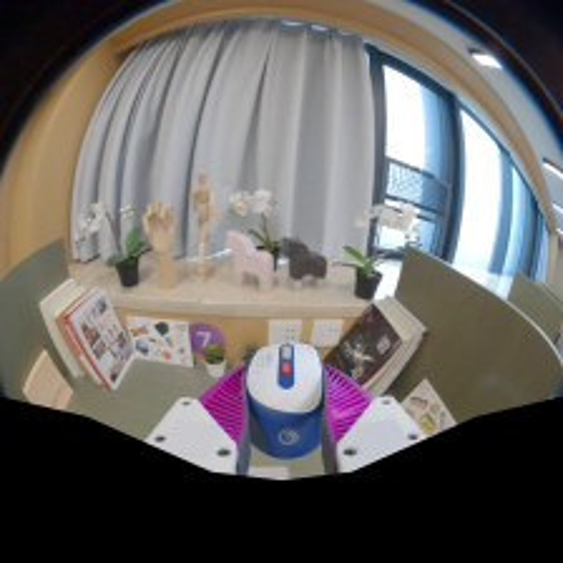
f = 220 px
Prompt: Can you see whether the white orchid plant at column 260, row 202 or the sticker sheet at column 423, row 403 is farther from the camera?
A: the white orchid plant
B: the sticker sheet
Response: A

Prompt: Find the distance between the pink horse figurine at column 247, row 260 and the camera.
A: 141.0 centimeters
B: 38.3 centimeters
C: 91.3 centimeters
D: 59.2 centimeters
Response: D

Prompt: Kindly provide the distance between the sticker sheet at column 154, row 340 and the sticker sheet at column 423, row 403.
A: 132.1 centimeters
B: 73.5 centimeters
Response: B

